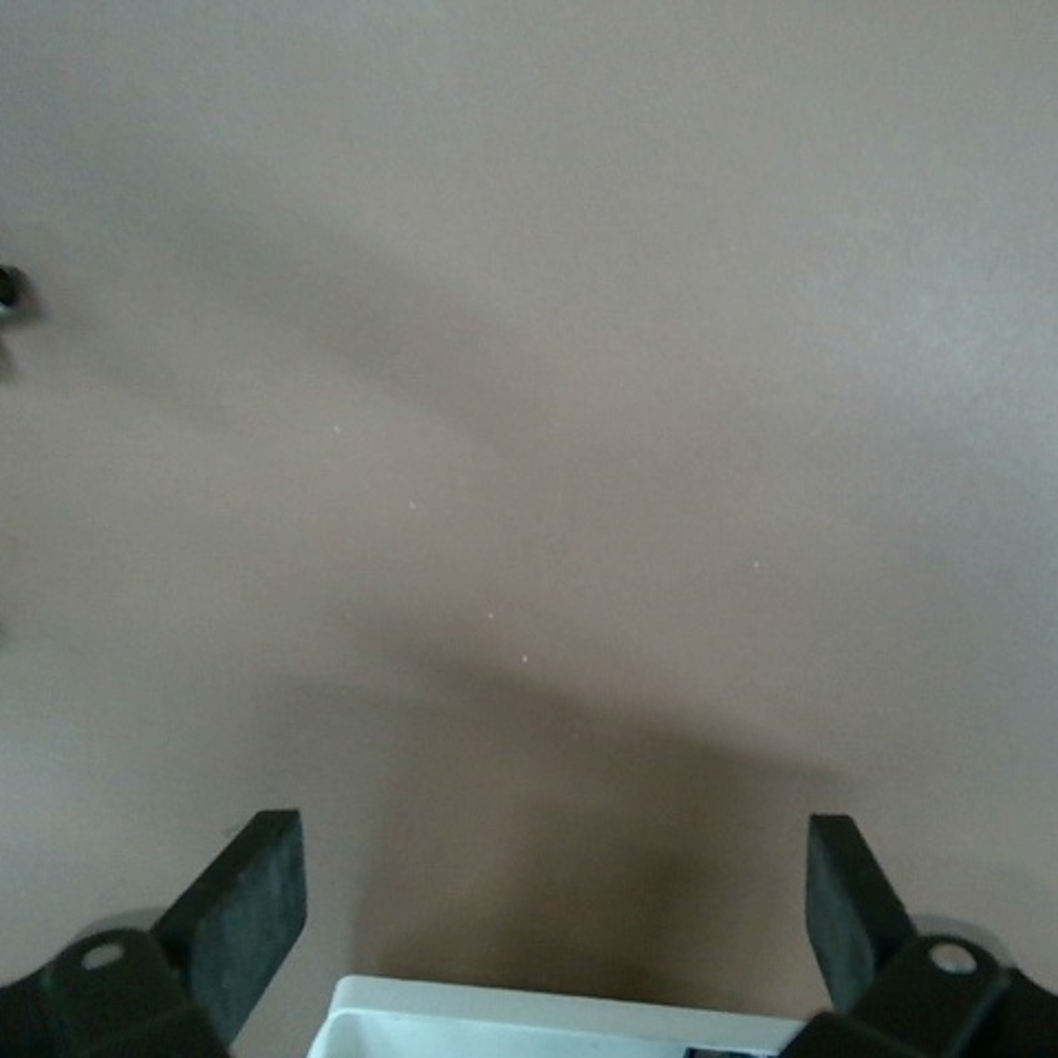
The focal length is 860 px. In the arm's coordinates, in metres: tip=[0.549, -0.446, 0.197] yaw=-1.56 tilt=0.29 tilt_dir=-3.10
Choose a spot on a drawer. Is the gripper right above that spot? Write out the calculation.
Drawer: at (558, 1019)
Going straight down, the gripper lands at: (576, 509)
Gap right in the image ≈ -0.020 m
Gap up in the image ≈ -0.285 m
Image right, in the arm's axes = (cos(yaw), sin(yaw)) = (cos(-1.56), sin(-1.56)) = (0.011, -1.000)
Image up, in the arm's axes = (-sin(yaw), cos(yaw)) = (1.000, 0.011)
Move = gap right * image right + gap up * image up = -0.020 * (0.011, -1.000) + (-0.285) * (1.000, 0.011) = (-0.285, 0.017) m
New position = tip + move = (0.549, -0.446) + (-0.285, 0.017) = (0.264, -0.429) m
Distance to move = sqrt((-0.285)^2 + 0.017^2) = 0.286 m
Lined up (within 0.02 m)? 0.286 >= 0.02, so no
